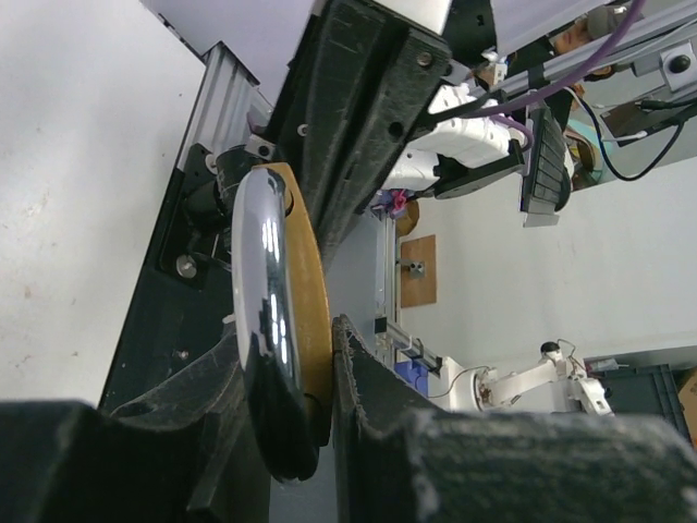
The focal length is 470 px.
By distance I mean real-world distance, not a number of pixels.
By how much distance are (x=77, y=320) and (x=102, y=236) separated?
0.095 metres

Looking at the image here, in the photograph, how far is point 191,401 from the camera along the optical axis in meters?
0.076

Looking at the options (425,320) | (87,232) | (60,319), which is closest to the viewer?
(60,319)

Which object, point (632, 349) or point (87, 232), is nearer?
point (87, 232)

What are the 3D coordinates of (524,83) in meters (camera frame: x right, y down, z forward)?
(0.262, -0.266, 0.723)

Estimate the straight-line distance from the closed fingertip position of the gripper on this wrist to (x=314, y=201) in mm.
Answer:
72

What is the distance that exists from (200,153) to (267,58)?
22.6 cm

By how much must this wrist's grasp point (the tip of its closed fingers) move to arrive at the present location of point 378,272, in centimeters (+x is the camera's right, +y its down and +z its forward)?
(7.8, 0.6, 87.5)

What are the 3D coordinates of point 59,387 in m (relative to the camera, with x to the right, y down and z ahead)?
(-0.262, 0.114, 0.407)

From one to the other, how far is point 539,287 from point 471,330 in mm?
422

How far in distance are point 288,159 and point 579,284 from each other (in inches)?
98.89

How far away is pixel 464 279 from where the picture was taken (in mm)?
2775

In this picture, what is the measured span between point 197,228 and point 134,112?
0.519 feet

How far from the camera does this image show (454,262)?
9.370 ft

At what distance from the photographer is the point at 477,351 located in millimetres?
2544

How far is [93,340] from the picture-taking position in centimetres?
44.5

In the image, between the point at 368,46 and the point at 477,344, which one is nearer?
the point at 368,46

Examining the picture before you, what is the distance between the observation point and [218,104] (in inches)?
27.47

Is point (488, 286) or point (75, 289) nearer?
point (75, 289)

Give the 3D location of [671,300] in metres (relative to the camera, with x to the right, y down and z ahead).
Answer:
(1.460, 0.176, 2.210)

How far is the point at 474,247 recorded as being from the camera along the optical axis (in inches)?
111.62

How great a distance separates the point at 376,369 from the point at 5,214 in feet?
1.460

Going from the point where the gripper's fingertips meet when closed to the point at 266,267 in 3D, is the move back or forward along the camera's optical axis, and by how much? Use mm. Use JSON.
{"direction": "back", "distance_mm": 65}

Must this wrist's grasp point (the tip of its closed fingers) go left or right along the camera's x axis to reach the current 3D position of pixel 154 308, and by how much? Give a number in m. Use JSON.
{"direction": "left", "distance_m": 0.203}

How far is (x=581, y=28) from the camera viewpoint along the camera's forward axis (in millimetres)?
790

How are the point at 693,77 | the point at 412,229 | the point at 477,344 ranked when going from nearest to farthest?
the point at 693,77 → the point at 477,344 → the point at 412,229

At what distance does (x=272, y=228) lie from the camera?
3.43 inches
